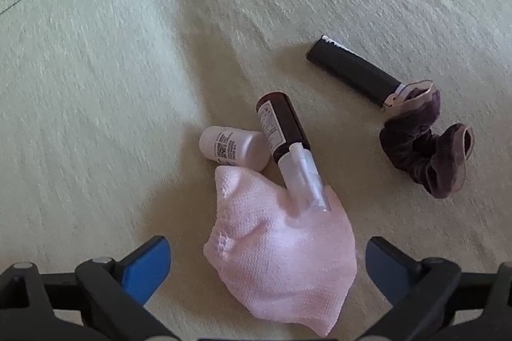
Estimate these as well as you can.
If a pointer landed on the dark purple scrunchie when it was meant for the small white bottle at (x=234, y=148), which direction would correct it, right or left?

Left.

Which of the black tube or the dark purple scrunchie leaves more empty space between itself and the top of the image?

The dark purple scrunchie.

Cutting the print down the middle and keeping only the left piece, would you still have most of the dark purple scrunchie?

No.

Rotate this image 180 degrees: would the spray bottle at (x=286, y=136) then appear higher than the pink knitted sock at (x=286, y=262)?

No.

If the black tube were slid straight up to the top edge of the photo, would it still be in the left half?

No.

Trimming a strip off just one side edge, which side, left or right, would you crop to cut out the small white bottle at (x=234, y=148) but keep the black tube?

Left.

